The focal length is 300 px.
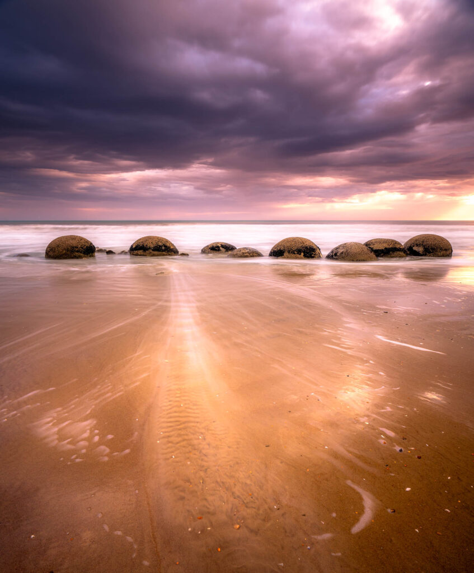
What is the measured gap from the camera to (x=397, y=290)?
6535 mm

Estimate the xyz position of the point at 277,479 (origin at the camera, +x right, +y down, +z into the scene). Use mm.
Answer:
(234, 1124, 1741)

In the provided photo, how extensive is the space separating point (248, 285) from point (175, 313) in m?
2.64

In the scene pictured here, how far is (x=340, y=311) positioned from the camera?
193 inches

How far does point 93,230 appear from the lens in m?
35.6

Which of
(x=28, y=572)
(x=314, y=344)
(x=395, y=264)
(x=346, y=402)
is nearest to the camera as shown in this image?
(x=28, y=572)

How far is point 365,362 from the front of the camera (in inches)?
121

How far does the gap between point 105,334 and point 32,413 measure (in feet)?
5.41

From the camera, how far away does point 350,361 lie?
312 centimetres

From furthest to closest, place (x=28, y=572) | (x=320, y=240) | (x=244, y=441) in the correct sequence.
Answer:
(x=320, y=240) → (x=244, y=441) → (x=28, y=572)

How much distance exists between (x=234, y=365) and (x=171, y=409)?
0.88 metres

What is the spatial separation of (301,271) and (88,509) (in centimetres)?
865

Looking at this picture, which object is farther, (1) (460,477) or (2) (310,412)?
(2) (310,412)

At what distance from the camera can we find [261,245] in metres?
19.2

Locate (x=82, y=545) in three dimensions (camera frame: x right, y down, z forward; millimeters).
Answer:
(-718, 1205, 1392)

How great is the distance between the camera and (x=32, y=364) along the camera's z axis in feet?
9.99

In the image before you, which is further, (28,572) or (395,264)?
(395,264)

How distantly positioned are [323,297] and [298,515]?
4.66m

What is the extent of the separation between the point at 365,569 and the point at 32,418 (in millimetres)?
2292

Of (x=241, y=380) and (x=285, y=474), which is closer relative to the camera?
(x=285, y=474)

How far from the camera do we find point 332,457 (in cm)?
189

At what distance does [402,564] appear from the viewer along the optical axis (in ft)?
4.37

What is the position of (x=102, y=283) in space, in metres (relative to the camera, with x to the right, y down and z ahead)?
(-3.26, -0.06, 7.28)
